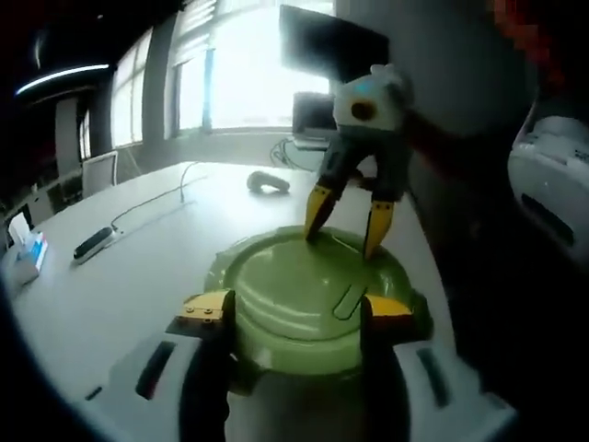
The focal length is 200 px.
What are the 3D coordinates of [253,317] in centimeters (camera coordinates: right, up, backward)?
(-3.0, -6.8, -11.0)

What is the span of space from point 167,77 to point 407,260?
96.86 inches

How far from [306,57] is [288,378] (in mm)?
926

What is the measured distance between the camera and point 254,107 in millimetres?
1352

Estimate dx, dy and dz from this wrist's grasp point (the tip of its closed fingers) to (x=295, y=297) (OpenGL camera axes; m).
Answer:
(0.000, -0.010, -0.004)

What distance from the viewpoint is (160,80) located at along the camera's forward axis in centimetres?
138.3

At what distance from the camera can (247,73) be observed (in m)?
1.246

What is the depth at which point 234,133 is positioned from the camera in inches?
55.95

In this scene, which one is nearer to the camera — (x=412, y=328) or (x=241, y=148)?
(x=412, y=328)

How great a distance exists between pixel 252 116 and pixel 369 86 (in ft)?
4.771

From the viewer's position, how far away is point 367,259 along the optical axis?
0.171 m

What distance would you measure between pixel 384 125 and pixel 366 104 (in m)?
0.028

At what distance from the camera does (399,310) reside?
84mm

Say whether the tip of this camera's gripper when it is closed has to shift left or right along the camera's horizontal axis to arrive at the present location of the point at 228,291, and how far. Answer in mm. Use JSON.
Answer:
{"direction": "left", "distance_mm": 41}

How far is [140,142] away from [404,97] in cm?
288.4

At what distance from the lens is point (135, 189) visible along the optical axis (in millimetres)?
564

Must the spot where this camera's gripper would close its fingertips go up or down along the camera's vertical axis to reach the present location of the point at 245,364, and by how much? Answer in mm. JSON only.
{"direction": "down", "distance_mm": 33}

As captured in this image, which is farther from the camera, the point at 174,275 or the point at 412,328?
the point at 174,275

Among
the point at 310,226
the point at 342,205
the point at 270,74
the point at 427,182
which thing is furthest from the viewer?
the point at 270,74

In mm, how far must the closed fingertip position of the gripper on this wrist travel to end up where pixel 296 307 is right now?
14

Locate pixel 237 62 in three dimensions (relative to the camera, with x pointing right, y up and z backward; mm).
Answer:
(-515, 1249, -1218)

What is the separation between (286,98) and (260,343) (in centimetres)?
147.1

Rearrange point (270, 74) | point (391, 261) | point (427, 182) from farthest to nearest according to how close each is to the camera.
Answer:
point (270, 74) → point (427, 182) → point (391, 261)

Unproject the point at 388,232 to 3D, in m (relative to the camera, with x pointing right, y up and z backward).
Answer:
(0.181, -0.042, -0.365)

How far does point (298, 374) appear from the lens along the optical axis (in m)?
0.076

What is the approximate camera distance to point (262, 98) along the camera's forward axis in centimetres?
130.3

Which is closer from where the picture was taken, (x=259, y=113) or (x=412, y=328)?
(x=412, y=328)
